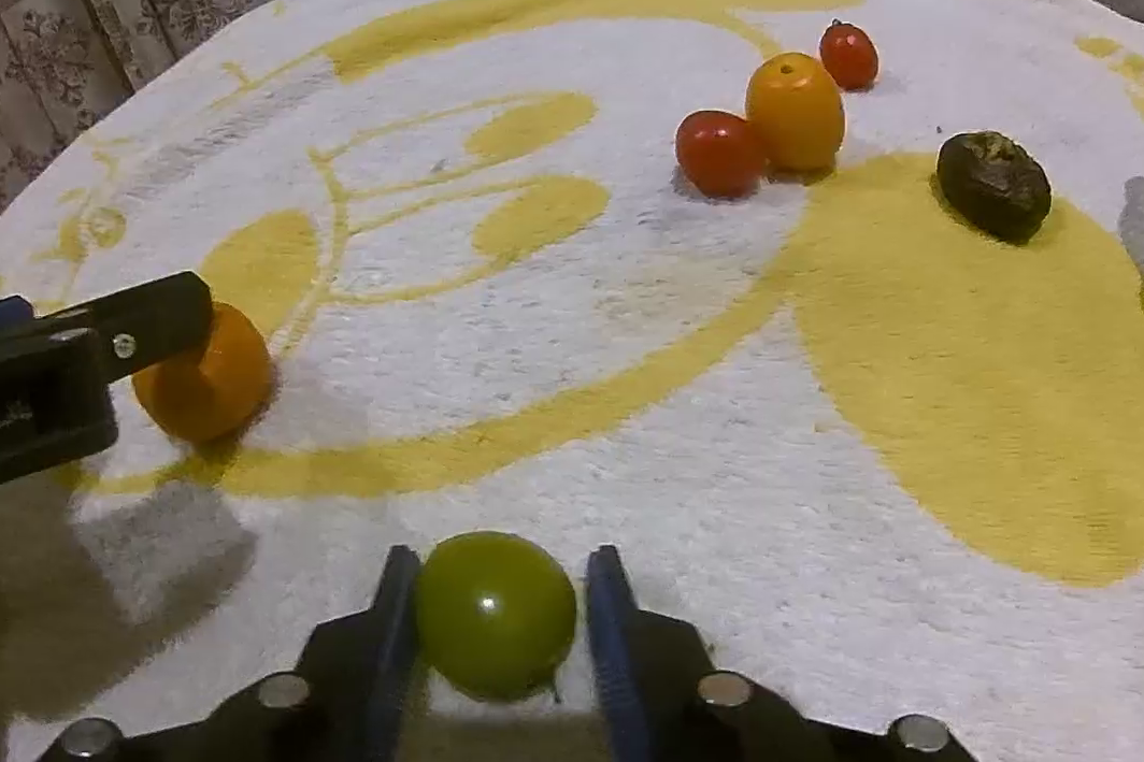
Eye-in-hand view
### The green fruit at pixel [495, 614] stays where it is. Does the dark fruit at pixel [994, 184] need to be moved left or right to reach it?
left

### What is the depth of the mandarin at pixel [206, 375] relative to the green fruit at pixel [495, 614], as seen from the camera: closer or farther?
farther

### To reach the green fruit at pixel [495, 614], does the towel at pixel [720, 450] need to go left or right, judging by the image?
left

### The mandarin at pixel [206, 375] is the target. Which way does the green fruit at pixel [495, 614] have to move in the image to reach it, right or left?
left

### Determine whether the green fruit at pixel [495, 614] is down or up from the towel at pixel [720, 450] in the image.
down

